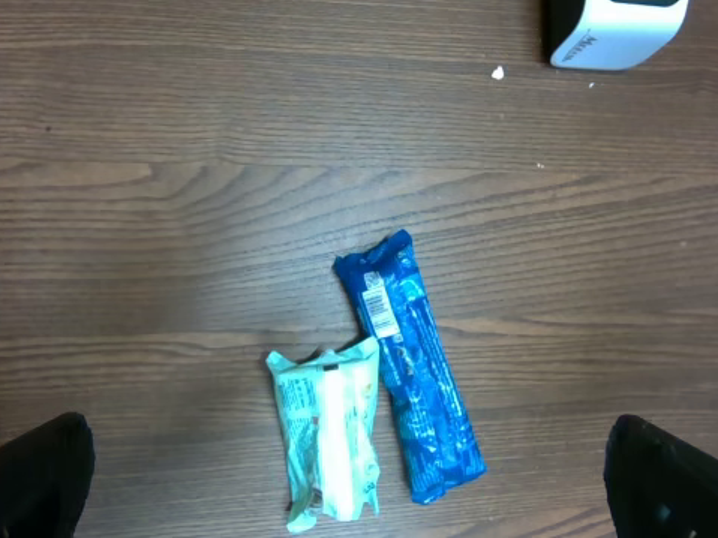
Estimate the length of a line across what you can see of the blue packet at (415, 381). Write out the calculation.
True size ≈ 18.4 cm
Edge pixels: (371, 251), (452, 486)
Size in pixels = sqrt((452 - 371)^2 + (486 - 251)^2) = 249 px
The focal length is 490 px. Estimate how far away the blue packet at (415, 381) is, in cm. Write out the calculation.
Distance = focal length * true size / size in pixels = 490 * 18.4 / 249 = 36.2 cm
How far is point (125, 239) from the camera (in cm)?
34.5
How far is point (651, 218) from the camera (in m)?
0.43
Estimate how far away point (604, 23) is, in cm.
36.4
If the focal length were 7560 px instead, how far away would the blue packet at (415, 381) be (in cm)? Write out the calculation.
Distance = focal length * true size / size in pixels = 7560 * 18.4 / 249 = 558.7 cm
